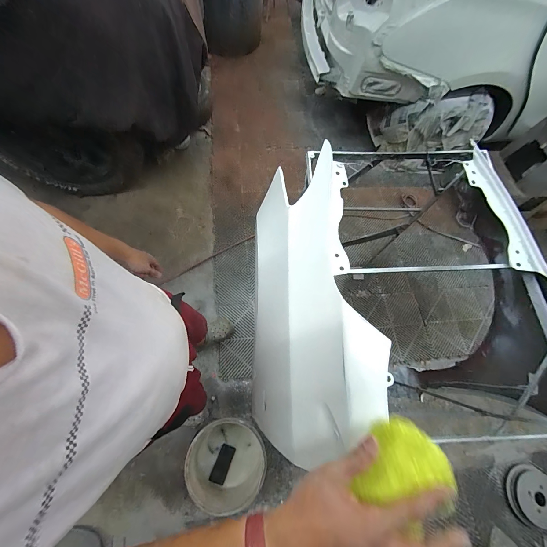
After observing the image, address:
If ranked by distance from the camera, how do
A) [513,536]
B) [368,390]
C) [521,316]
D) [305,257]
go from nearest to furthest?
1. [368,390]
2. [305,257]
3. [521,316]
4. [513,536]

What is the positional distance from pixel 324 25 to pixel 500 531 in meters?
2.81

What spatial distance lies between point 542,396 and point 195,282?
1500 millimetres

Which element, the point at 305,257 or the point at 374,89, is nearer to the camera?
the point at 305,257

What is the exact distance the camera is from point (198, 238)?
1.70 m

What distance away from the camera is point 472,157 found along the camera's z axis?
28.63 inches

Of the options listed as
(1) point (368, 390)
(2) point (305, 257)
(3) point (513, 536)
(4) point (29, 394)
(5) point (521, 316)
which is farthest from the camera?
(3) point (513, 536)

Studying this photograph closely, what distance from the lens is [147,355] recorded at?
367 millimetres

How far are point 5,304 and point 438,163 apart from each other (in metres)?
0.93

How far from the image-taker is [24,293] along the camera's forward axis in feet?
0.72

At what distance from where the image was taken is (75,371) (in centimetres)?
25.4

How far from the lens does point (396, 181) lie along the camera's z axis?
197.7 centimetres

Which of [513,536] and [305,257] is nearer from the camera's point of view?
[305,257]

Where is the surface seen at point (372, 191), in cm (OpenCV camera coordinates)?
(74.9, -61.6, 198.6)

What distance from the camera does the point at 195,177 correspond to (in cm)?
177.3

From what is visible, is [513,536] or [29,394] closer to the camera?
[29,394]

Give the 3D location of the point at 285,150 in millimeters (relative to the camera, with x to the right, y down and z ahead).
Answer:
(90, -949, 2031)

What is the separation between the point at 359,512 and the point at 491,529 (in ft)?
5.36

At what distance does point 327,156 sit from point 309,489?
2.268 feet

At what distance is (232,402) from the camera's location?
135.5 cm

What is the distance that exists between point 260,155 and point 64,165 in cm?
124.0

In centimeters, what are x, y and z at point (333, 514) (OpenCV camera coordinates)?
(6.0, 24.1, 26.3)

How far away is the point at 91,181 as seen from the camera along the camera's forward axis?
1.62m
